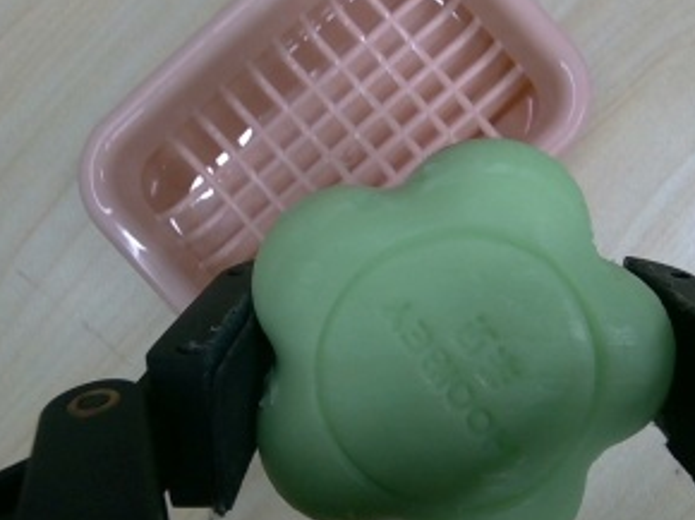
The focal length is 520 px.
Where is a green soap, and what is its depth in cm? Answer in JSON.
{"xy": [473, 343], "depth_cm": 6.9}
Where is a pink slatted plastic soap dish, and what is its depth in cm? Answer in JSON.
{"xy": [358, 68], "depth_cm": 15.8}
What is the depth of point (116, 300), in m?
0.162
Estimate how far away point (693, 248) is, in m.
0.168
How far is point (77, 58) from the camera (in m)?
0.161
